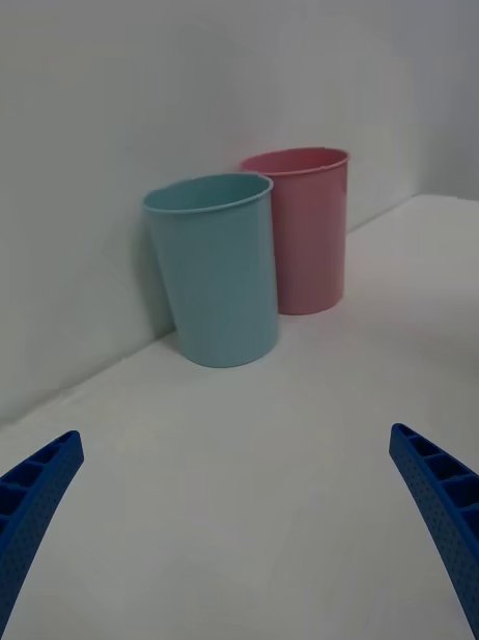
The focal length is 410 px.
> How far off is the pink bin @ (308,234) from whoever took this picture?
Around 58.2cm
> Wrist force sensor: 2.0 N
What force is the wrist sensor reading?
The wrist force sensor reads 2.0 N.
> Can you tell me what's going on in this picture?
Two open-topped containers, one light blue and one pink, stand side by side against a white wall on a white surface, with the blue fingers of an open gripper in the foreground.
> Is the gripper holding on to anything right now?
No, nothing.
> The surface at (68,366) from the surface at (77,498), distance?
Around 19.8cm
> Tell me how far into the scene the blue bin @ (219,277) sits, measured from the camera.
Around 48.9cm
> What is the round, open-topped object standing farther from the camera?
A pink bin.
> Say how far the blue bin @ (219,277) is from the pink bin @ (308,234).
Around 16.9cm
